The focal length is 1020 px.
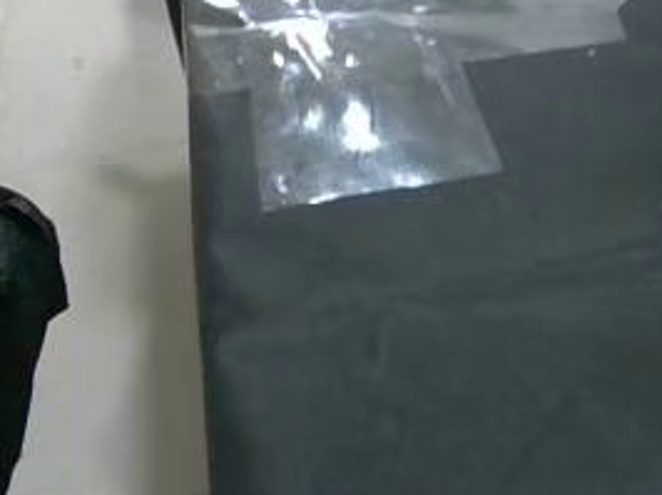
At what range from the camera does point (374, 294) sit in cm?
20.9

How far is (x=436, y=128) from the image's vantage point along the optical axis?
24.6 cm

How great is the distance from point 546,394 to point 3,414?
4.76 inches

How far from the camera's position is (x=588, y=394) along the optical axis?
188mm

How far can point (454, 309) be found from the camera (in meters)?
0.204

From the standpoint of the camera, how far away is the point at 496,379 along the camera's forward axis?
19.2 cm

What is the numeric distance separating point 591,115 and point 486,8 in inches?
2.17

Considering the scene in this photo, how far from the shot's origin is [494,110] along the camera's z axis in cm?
24.8

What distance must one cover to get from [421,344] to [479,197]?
1.71 inches

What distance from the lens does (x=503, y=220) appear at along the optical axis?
221 millimetres

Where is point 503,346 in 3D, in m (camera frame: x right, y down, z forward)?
(0.033, 0.019, 0.197)

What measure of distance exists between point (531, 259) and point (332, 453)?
0.060 m

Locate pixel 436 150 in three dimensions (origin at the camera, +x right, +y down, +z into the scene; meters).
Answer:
(0.025, -0.023, 0.240)

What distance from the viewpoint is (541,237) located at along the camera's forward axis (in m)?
0.216

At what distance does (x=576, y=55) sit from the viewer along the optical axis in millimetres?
261

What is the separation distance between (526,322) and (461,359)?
0.051 feet

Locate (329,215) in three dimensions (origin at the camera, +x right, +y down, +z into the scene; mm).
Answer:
(0, -7, 227)
